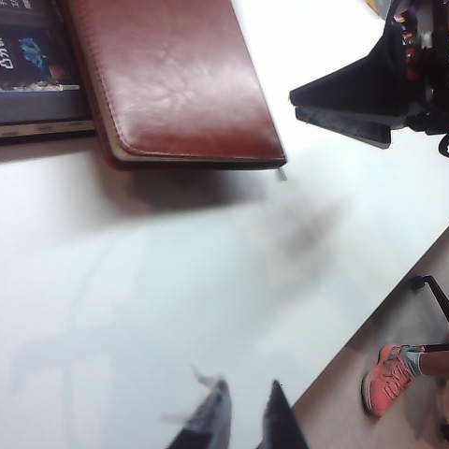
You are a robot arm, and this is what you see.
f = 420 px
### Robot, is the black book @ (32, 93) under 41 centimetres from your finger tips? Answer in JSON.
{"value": true}

